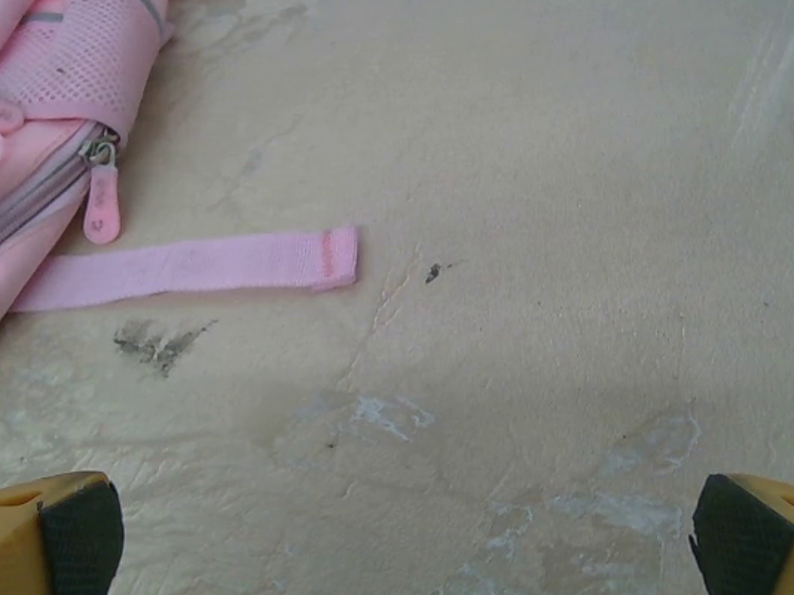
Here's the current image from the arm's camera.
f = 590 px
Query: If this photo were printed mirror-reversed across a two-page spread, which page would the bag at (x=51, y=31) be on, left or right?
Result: Right.
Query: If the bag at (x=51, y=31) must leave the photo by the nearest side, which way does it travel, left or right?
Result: Left.
